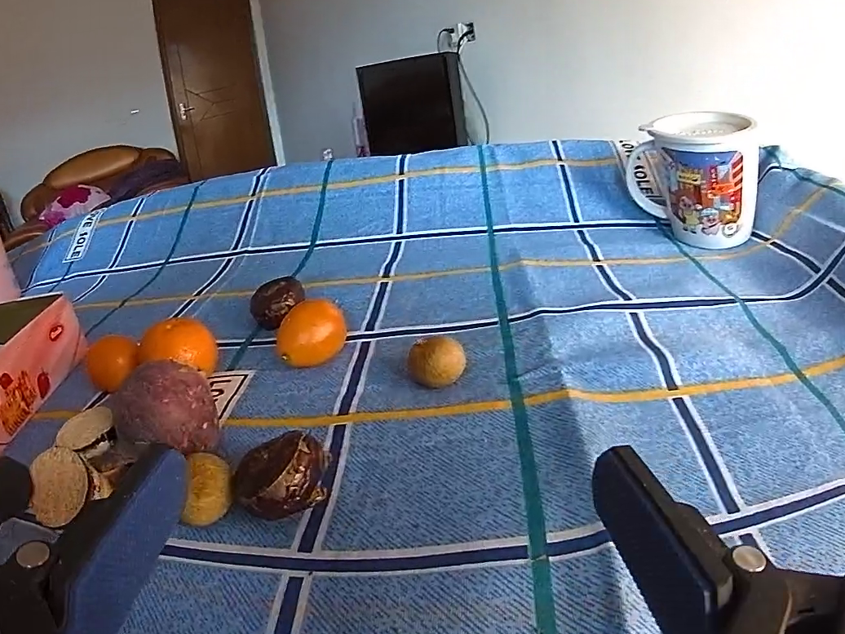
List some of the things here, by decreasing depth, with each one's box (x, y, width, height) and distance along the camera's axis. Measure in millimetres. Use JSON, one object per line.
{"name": "brown leather sofa", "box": [5, 145, 170, 105], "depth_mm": 3322}
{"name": "black television", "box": [356, 51, 111, 104], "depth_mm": 1782}
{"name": "dark brown wrinkled fruit", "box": [250, 277, 55, 53], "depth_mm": 311}
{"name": "white printed mug", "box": [626, 112, 133, 138], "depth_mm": 305}
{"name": "orange fruit", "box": [277, 299, 70, 68], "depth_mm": 260}
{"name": "orange fruit", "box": [84, 335, 55, 57], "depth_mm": 258}
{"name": "orange fruit", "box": [139, 317, 80, 58], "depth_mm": 255}
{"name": "small yellow-brown fruit", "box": [407, 336, 60, 52], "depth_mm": 229}
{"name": "dark brown wrinkled fruit", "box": [111, 360, 108, 95], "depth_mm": 182}
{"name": "dark brown wrinkled fruit", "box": [82, 441, 67, 48], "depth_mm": 180}
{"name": "small yellow-brown fruit", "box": [181, 453, 51, 74], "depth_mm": 166}
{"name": "dark brown wrinkled fruit", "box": [232, 431, 97, 89], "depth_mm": 157}

